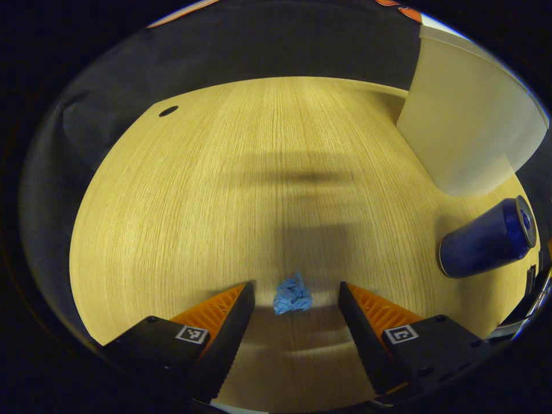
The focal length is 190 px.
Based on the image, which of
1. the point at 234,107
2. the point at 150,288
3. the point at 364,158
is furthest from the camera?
the point at 234,107

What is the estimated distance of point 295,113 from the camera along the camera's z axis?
0.270 meters

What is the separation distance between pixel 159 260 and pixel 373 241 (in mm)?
223

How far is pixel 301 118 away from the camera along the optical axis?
262 mm

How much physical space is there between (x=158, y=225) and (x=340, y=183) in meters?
0.214

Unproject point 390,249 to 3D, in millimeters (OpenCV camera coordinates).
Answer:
(110, 46, 149)

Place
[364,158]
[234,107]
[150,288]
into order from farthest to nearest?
[234,107] > [364,158] > [150,288]

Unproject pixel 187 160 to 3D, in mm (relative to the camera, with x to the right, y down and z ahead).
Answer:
(-123, -73, 228)

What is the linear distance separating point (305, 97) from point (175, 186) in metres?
0.301

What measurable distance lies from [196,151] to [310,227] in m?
0.196

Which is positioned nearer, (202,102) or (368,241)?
(368,241)

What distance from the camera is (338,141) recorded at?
0.229 meters

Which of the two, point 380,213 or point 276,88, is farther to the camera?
point 276,88

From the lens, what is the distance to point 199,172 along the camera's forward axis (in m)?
0.215

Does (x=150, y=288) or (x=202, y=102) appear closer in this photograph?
(x=150, y=288)

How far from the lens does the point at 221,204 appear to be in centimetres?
19.0

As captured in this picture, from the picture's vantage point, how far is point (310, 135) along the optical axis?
0.236 metres

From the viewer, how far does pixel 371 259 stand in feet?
0.485

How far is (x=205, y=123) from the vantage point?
27.4cm

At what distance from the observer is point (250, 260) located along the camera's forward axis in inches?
6.29

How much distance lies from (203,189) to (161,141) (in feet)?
0.602

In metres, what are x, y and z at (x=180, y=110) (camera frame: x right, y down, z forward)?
(-0.230, -0.254, 0.334)

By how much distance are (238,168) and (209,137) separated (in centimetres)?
9.9
